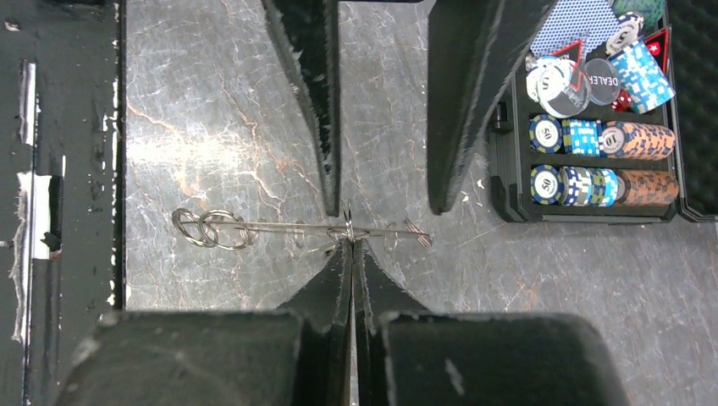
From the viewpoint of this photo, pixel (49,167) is 0.305 m away.
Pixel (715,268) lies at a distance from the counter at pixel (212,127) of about 0.637 m.
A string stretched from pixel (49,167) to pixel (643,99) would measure 0.577 m.
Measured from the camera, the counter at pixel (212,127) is 0.341 m away.
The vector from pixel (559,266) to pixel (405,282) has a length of 0.188 m.
